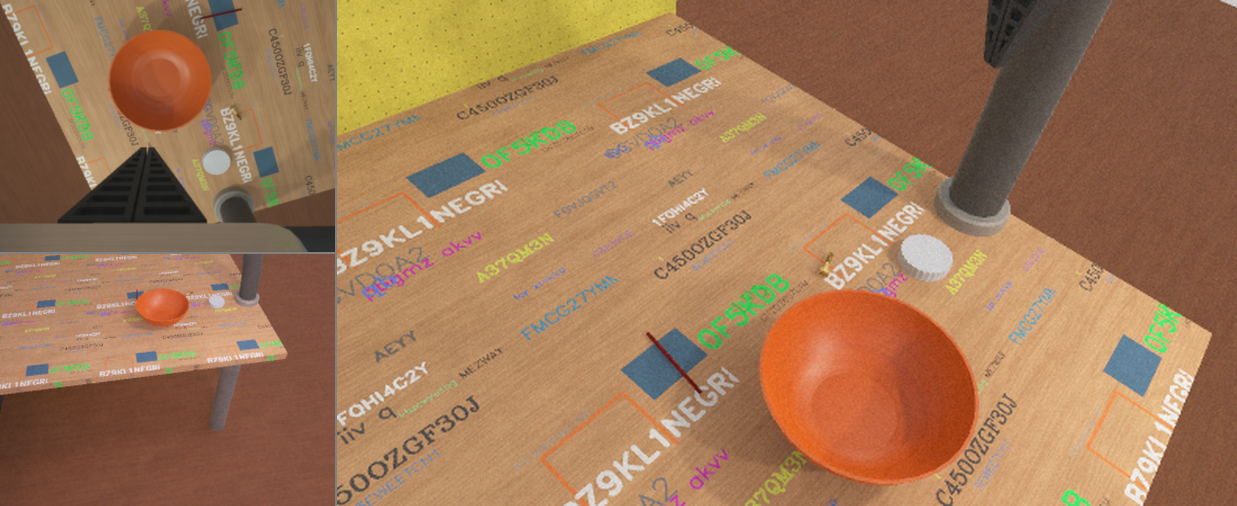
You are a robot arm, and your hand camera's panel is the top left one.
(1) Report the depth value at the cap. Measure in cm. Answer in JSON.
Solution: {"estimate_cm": 52.8}
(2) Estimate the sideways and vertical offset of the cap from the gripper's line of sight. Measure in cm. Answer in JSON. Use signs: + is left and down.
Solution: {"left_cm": -12.2, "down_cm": 19.4}
